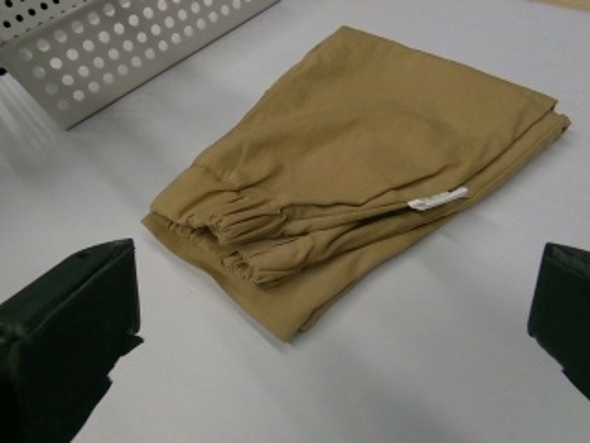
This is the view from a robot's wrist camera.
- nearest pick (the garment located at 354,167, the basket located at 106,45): garment
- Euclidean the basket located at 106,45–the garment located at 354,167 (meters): 0.254
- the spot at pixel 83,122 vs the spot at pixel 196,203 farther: spot at pixel 83,122
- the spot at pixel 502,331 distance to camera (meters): 0.186
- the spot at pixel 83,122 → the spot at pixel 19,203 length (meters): 0.095
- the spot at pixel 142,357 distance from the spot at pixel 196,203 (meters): 0.087
